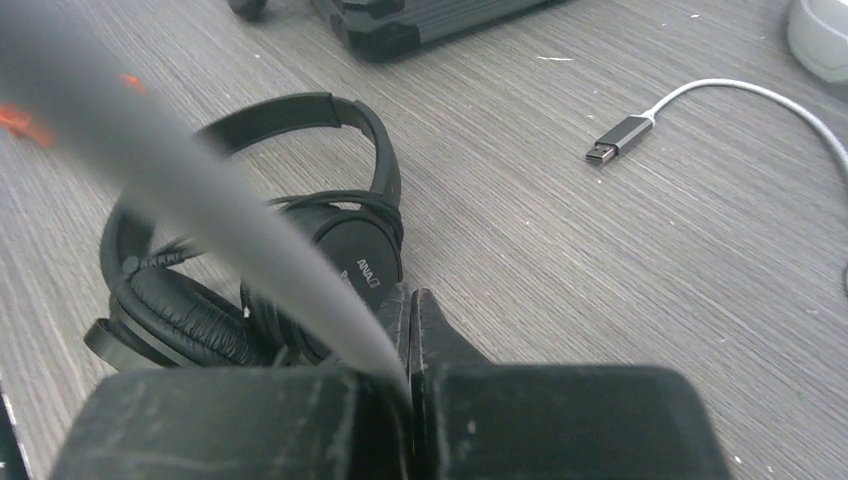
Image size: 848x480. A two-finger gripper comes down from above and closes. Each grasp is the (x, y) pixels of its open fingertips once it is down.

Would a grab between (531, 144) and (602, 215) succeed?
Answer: No

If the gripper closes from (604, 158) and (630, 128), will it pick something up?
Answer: No

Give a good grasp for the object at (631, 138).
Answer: [[613, 110], [665, 144]]

